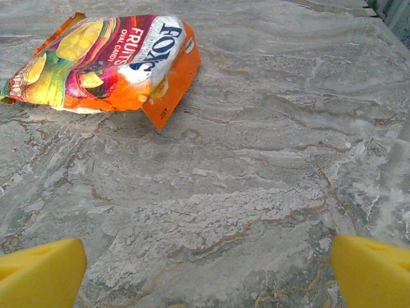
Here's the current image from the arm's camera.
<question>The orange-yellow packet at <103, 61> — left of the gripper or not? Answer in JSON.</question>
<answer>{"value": true}</answer>
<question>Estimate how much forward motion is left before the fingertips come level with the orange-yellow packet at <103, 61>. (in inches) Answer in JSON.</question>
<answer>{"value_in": 5.8}</answer>
